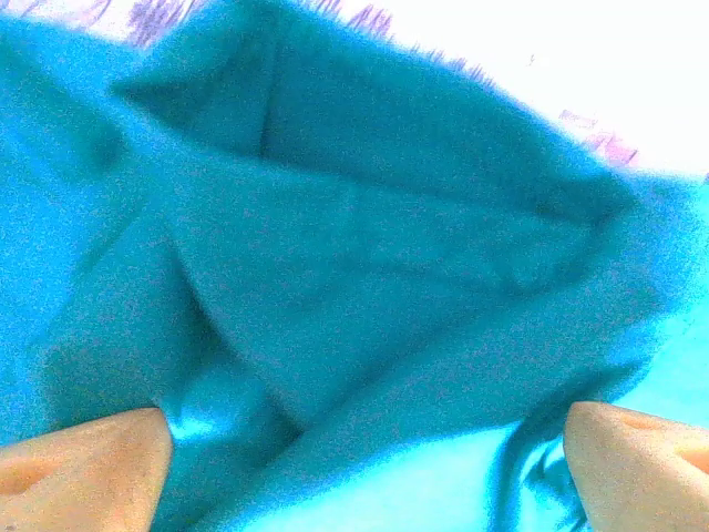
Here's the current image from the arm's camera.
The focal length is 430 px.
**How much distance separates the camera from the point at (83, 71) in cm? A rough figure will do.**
About 9 cm.

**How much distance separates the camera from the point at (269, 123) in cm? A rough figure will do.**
About 10 cm.

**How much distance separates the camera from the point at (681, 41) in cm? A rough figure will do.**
About 11 cm.

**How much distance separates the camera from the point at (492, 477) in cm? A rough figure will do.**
About 11 cm.

